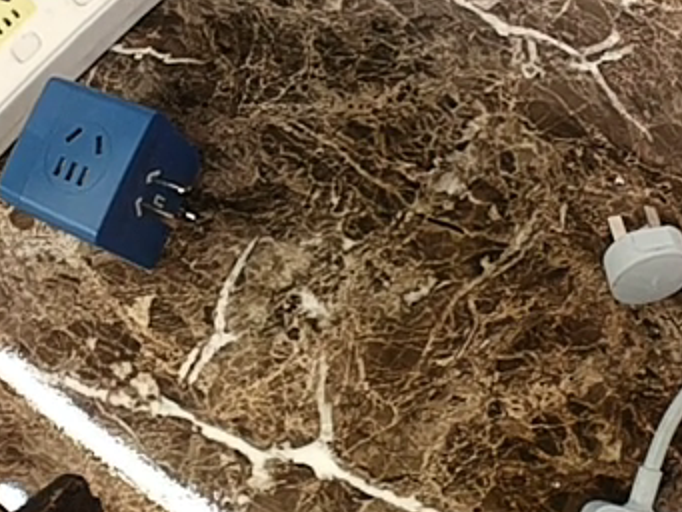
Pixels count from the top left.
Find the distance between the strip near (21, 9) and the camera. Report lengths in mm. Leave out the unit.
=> 318
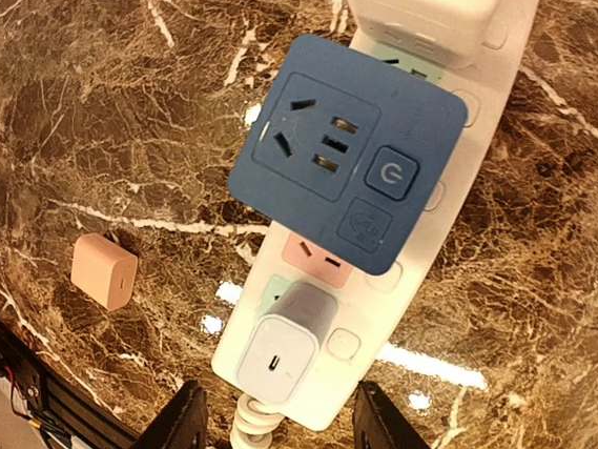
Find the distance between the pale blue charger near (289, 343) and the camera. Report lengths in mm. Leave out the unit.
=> 134
